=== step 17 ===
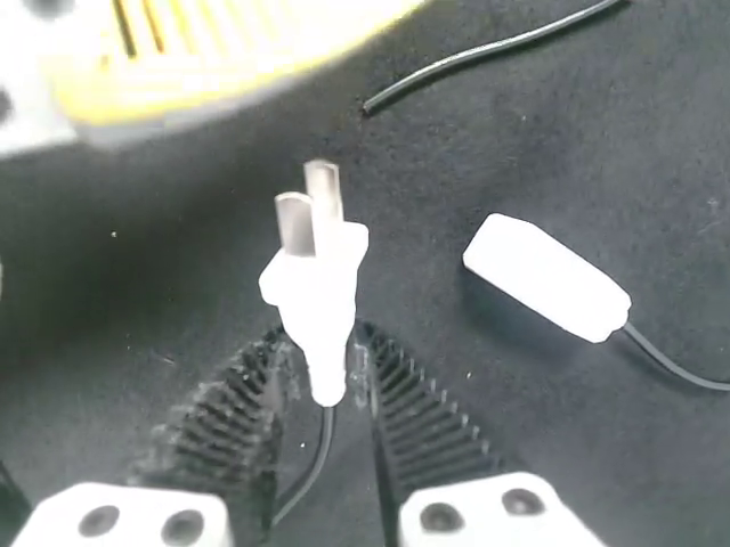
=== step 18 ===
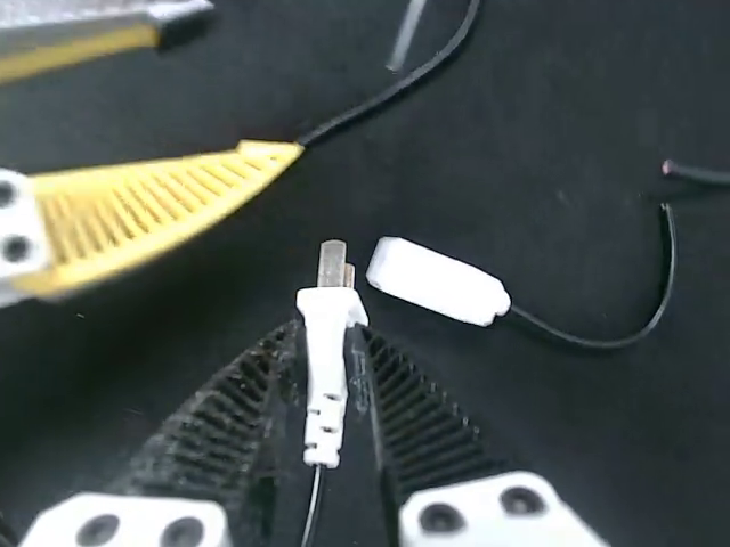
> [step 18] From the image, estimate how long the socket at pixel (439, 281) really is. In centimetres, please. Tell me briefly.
I make the socket at pixel (439, 281) about 5.7cm.
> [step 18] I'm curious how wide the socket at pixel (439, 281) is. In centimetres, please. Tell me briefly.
Somewhere near 2.1cm.
